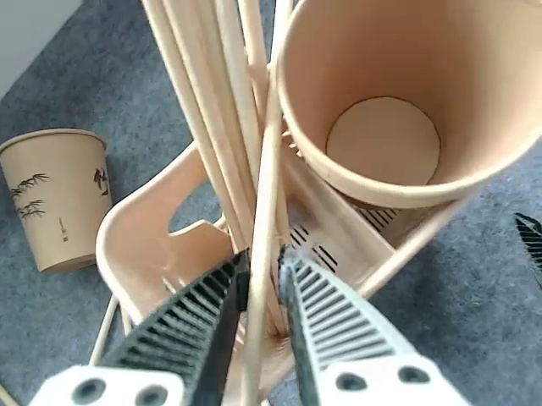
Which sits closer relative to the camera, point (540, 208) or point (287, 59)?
point (287, 59)

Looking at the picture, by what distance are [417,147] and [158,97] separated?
0.23 metres

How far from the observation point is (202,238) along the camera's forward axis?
204 mm

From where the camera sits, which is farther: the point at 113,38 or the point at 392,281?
the point at 113,38

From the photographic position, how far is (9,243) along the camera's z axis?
323mm

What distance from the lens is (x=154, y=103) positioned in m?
0.33

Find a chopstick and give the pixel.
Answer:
(266, 169)

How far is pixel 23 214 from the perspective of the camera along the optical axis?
0.854 feet

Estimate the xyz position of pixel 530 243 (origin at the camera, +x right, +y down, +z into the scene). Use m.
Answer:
(0.126, 0.020, 0.187)

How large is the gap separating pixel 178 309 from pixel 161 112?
25.7cm

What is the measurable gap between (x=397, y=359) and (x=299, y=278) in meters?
0.04

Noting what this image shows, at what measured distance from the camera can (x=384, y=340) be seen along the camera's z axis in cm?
8.8

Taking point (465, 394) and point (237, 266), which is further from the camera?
point (465, 394)

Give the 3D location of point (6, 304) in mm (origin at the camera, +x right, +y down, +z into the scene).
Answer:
(-214, 82, 309)

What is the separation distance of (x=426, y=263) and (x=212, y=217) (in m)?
0.16

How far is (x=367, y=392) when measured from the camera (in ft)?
0.24

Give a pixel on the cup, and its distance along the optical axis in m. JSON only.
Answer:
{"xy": [397, 110], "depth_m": 0.185}

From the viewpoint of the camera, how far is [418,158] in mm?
181

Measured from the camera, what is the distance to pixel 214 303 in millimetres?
106
